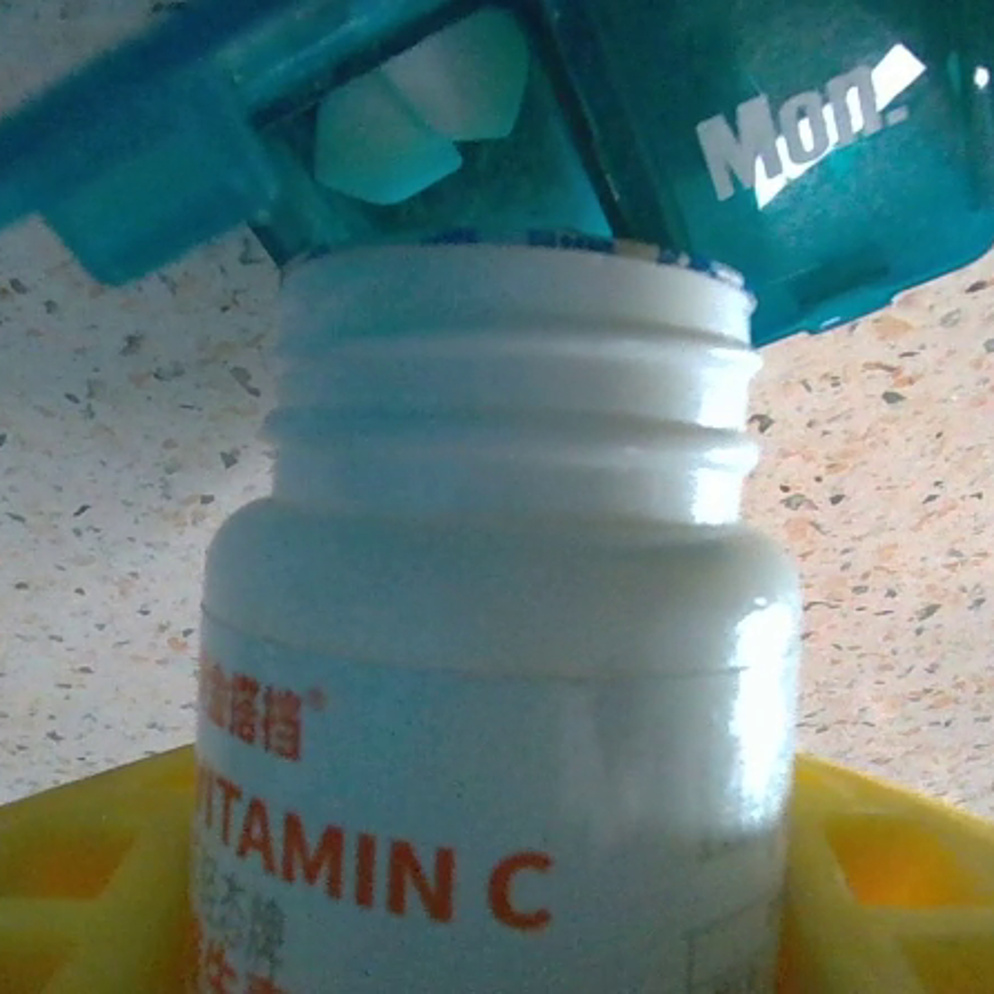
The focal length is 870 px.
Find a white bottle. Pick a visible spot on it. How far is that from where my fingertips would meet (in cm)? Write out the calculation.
Where the fingertips would meet: pixel (468, 776), depth ≈ 9.3 cm
White bottle: pixel (498, 683), depth ≈ 4.6 cm
Forward = object depth - fingertip depth = 4.6 - 9.3 = -4.7 cm
Right of the fingertips ≈ 0.1 cm
Down from the fingertips ≈ -2.2 cm
Distance = √(forward² + right² + down²) = √((-4.7)² + 0.1² + (-2.2)²) = 5.2 cm
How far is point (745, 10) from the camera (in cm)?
6.0
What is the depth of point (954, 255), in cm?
7.4
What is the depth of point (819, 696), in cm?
16.3
